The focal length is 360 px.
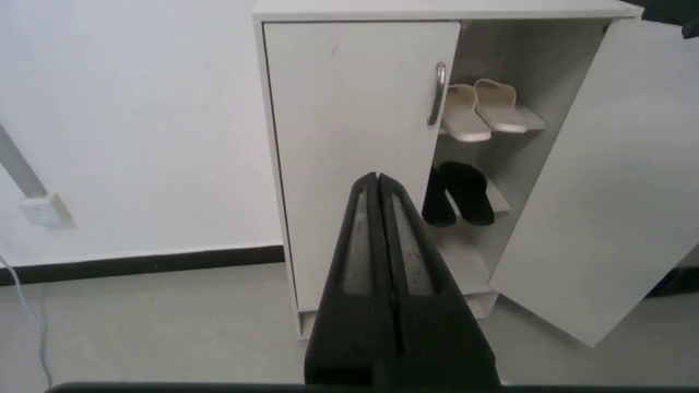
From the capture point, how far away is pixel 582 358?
2.856 ft

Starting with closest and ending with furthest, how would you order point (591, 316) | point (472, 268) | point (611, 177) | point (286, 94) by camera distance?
point (286, 94) < point (611, 177) < point (591, 316) < point (472, 268)

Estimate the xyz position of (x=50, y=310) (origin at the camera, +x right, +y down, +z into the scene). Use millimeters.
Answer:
(-761, 283, 909)

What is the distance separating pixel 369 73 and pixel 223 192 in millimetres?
544

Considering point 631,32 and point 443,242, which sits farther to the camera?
point 443,242

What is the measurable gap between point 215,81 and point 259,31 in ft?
1.133

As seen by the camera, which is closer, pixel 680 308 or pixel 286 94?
pixel 286 94

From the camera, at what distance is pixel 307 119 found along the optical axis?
46.7 cm

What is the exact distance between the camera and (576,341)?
0.898m

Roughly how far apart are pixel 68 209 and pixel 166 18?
1.710 feet

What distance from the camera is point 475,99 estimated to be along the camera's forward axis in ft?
2.046

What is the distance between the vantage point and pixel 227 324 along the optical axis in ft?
2.942

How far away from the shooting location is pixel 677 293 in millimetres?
997

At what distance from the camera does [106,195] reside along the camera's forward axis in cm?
81.9

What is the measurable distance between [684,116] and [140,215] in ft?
3.414

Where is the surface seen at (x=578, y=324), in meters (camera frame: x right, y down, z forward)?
(0.482, 0.259, 0.736)

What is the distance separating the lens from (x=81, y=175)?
77.8 centimetres

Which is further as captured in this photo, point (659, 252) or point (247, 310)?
point (247, 310)

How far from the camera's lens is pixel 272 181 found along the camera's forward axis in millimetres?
857

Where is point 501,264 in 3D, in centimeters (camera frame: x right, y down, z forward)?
(33.9, 14.1, 78.0)

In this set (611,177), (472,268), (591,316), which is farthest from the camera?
(472,268)

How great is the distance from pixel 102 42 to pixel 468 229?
90.7 centimetres

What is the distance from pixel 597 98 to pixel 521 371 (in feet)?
2.122
